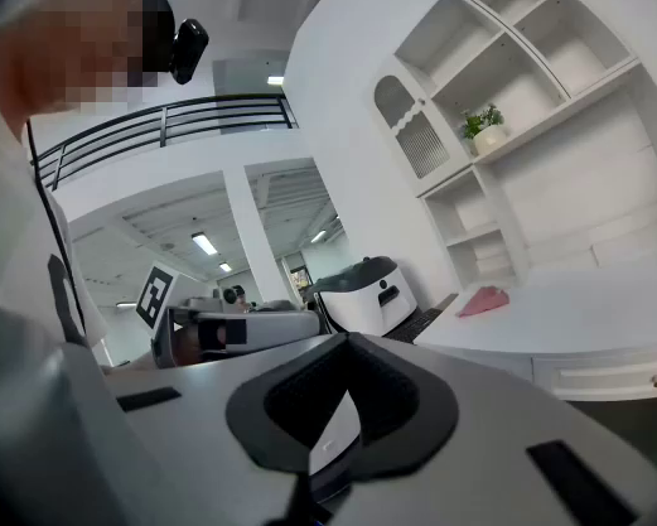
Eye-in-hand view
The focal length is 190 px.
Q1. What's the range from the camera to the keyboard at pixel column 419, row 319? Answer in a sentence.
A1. From the lens, the keyboard at pixel column 419, row 319 is about 86.5 cm away.

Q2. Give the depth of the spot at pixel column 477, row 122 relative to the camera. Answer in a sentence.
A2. The depth at the spot at pixel column 477, row 122 is 45.2 cm.

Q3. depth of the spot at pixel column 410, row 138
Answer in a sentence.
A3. In camera coordinates, the spot at pixel column 410, row 138 has a depth of 67.9 cm.

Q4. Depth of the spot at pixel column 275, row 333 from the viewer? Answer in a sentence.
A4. In this image, the depth of the spot at pixel column 275, row 333 is roughly 14.2 cm.

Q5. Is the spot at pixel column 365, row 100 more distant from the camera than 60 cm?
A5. yes

